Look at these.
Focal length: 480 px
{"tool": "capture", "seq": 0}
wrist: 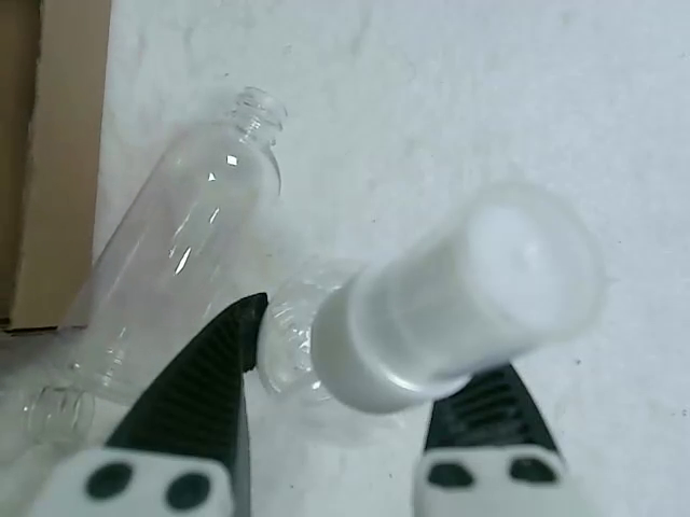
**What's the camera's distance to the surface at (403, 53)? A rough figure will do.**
I'd estimate 22 centimeters.

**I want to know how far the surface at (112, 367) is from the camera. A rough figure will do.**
Close to 18 centimeters.

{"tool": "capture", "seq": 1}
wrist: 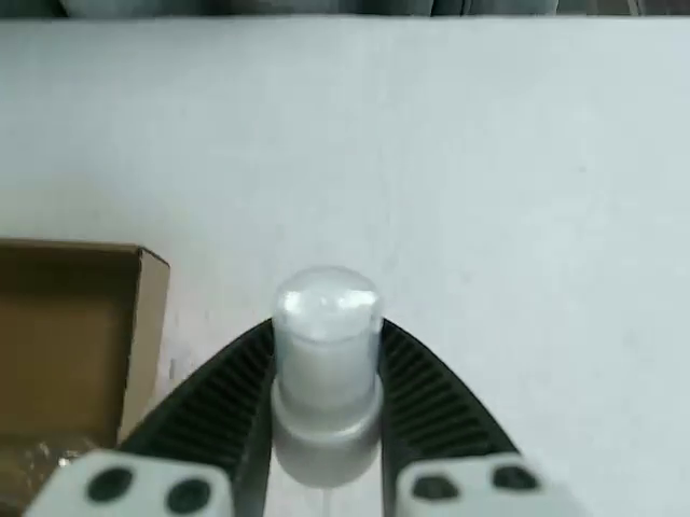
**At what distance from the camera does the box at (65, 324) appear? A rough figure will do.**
The camera is 29 centimeters from the box at (65, 324).

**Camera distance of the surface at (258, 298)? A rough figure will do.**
About 30 centimeters from the camera.

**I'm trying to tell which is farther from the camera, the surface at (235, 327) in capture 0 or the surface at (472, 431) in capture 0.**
The surface at (235, 327) in capture 0, it's more distant.

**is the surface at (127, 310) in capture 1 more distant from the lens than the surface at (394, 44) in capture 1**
No.

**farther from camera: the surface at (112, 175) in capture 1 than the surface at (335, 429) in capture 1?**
Yes.

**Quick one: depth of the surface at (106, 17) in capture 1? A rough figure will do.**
Close to 33 centimeters.

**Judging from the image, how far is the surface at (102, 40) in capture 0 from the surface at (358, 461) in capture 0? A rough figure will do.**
It's about 20 centimeters.

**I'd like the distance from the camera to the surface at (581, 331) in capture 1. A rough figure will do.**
Looks like 30 centimeters.

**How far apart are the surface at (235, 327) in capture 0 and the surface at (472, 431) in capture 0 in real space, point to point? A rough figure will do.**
It's about 6 centimeters.

